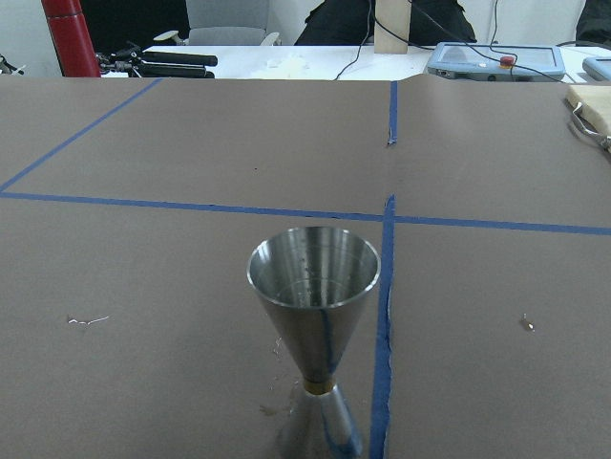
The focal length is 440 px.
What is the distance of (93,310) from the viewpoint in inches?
12.28

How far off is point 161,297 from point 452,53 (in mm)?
1047

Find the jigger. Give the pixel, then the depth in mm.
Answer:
(315,316), 144 mm

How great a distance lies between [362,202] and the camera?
416 mm

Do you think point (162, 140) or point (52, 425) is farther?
point (162, 140)

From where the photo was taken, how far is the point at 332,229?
0.17 m

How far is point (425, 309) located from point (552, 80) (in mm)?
899

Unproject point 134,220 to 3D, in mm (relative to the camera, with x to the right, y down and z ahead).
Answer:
(-157, -11, 405)

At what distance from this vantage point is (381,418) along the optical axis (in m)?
0.24

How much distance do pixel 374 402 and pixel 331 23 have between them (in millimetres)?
1431

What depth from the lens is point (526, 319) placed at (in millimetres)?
288

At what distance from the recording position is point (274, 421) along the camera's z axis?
237 millimetres

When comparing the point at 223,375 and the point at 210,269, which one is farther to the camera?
the point at 210,269

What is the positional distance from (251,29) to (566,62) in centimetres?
153.6

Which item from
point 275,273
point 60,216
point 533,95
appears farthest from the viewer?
point 533,95

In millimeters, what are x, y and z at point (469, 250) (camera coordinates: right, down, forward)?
(129, 14, 351)

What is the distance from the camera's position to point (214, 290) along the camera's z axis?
12.74 inches

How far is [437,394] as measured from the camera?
0.808 ft
